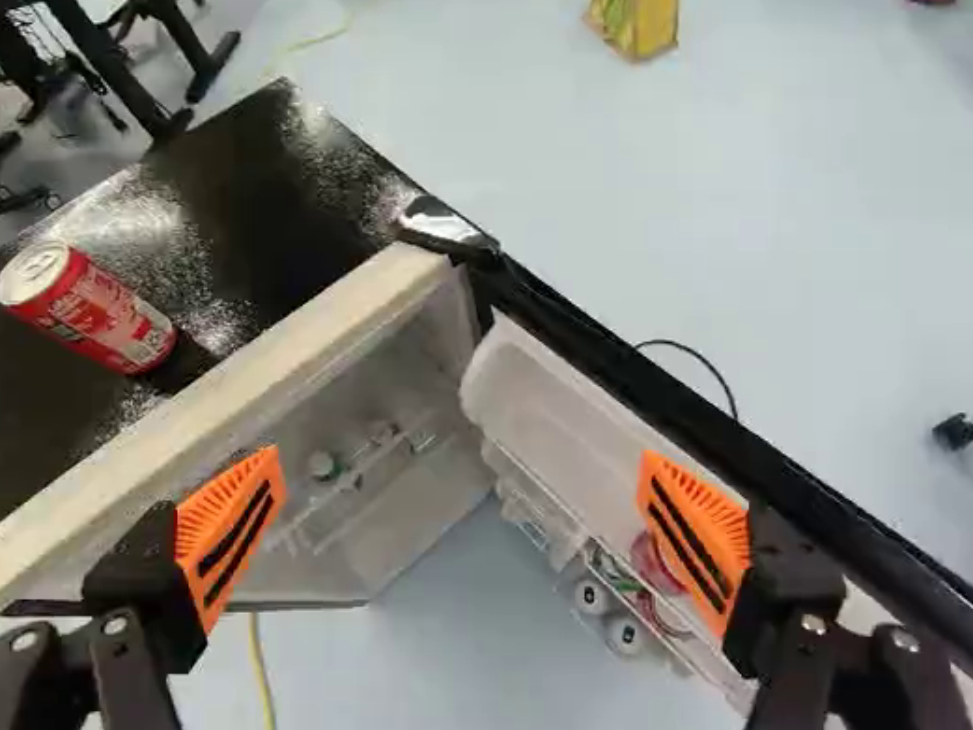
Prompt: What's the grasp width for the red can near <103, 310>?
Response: Close to 0.06 meters.

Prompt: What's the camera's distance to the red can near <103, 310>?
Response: 0.31 meters or so.

